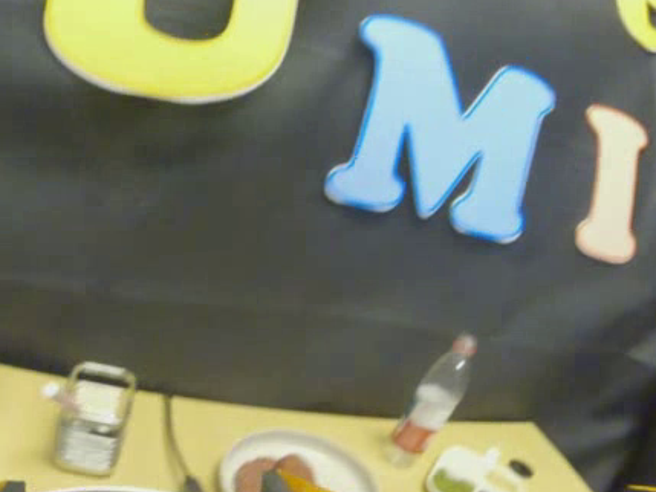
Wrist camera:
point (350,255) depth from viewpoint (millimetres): 680
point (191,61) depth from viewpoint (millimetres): 544
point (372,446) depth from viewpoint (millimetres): 715
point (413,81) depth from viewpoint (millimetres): 653
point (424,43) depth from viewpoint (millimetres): 646
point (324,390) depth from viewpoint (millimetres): 754
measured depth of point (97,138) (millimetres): 525
